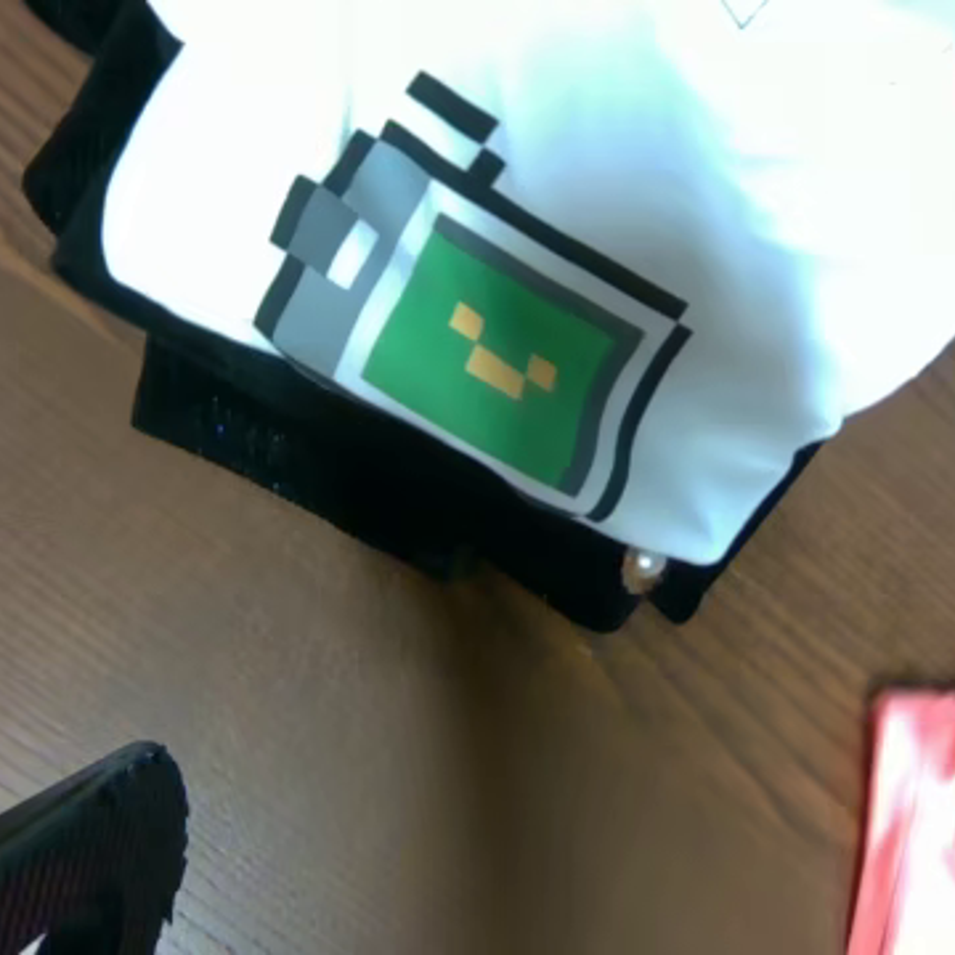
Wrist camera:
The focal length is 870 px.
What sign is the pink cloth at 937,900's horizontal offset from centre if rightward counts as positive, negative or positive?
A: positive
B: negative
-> A
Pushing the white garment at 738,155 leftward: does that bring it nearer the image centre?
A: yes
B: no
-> A
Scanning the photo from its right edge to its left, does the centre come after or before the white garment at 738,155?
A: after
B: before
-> A
